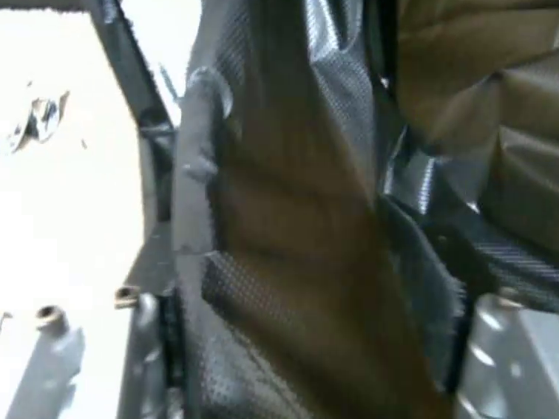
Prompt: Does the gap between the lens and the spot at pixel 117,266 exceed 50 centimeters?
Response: No.

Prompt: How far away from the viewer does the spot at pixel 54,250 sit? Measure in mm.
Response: Approximately 357 millimeters.

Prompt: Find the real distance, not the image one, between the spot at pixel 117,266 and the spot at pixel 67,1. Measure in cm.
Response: Approximately 25.5 centimeters.

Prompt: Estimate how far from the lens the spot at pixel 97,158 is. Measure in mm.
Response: Approximately 390 millimeters.

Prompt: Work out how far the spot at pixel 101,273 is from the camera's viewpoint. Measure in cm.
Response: Approximately 35.6 centimeters.

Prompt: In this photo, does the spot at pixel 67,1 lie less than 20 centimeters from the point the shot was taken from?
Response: No.

